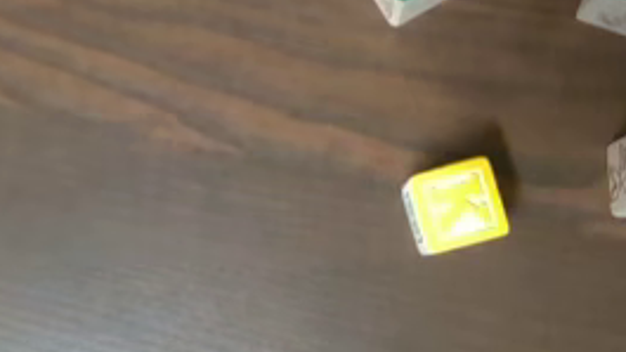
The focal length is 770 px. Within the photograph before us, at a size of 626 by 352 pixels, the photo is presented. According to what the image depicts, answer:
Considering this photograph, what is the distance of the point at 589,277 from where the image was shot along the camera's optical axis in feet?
1.07

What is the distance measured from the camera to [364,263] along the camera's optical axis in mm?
329

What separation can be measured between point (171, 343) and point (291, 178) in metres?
0.09

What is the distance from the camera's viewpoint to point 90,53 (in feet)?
1.12

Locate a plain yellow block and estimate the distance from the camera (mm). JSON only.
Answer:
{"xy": [454, 204], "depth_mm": 301}

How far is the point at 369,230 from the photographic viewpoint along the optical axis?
0.33 metres

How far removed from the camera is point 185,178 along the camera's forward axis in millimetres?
334

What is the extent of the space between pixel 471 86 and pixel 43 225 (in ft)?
0.64

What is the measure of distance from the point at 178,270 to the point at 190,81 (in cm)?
8.4

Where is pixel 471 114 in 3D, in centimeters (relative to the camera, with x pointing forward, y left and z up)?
(33.6, -6.3, 2.5)

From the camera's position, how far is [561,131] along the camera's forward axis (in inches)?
13.21

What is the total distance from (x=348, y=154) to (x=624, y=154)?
4.05 inches

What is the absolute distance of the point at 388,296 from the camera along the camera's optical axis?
0.33 metres

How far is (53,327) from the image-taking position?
32.5cm

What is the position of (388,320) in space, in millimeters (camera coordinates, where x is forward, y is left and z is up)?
(326, -30, -60)
